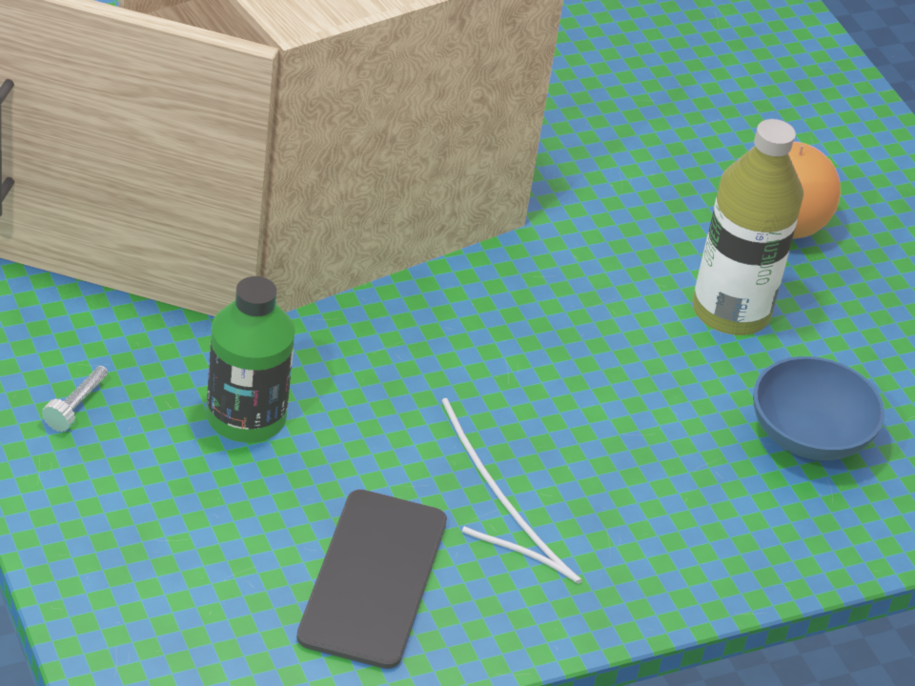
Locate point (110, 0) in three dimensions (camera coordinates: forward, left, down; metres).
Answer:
(2.380, 0.316, -0.312)

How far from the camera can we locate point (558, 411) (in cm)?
205.6

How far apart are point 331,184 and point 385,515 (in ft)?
0.89

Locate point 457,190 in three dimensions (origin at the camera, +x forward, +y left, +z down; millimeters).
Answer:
(2131, 0, -125)

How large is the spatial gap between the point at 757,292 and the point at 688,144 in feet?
0.82

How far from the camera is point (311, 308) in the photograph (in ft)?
6.92

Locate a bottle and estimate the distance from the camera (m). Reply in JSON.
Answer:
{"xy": [750, 234], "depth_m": 2.071}

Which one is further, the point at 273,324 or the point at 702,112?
the point at 702,112

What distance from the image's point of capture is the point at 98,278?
6.870 ft

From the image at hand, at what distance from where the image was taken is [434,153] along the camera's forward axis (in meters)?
2.08

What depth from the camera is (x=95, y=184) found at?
6.654ft

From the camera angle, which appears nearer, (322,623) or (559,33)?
(322,623)

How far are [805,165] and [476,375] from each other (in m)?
0.35

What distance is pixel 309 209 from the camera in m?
2.04

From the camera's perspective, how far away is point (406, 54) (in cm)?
198.9

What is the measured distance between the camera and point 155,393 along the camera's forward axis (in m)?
2.02

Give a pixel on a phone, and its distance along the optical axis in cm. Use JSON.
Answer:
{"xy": [372, 579], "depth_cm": 189.6}

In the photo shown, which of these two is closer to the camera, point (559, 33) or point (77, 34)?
point (77, 34)

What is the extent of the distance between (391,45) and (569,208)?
0.32 m
